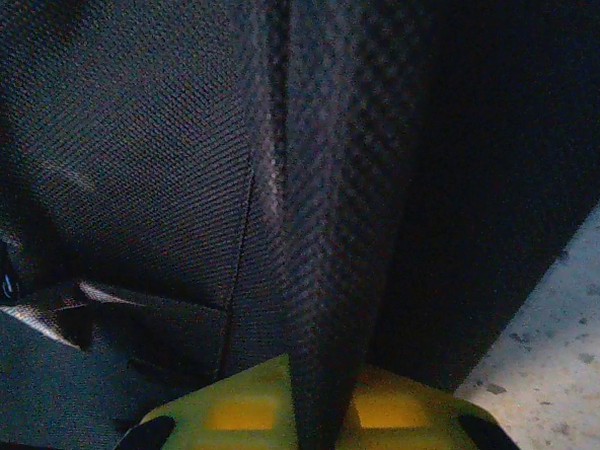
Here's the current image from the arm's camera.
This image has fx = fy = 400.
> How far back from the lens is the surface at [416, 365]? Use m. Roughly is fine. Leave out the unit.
0.09
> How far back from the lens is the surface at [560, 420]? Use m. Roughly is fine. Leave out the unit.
0.07
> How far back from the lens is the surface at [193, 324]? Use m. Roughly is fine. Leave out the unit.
0.11
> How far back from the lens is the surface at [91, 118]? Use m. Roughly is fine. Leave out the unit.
0.11
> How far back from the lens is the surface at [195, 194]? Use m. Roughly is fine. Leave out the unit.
0.10
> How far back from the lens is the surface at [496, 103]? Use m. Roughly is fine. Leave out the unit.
0.07
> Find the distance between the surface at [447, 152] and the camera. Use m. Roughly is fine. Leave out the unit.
0.07
